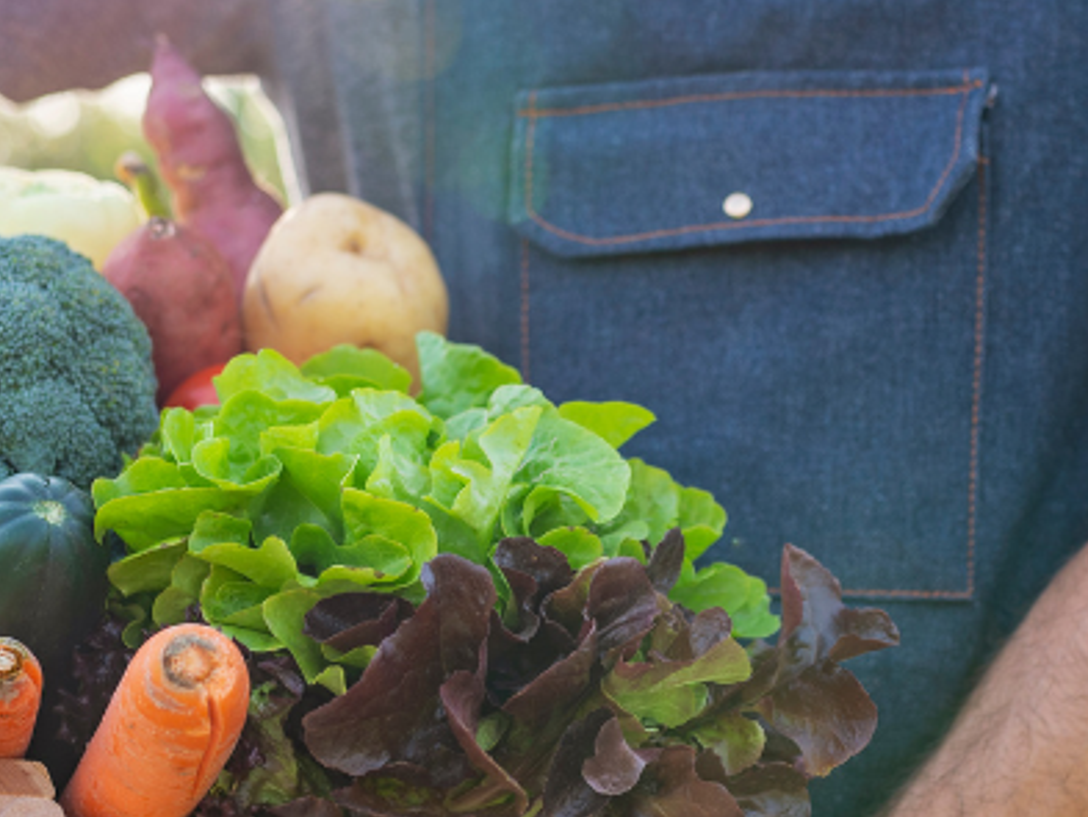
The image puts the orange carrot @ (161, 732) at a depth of 72.7cm.
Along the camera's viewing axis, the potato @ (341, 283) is 92.0cm out.
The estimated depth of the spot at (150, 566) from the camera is 80.2cm.
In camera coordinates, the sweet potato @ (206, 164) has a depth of 97.4cm.
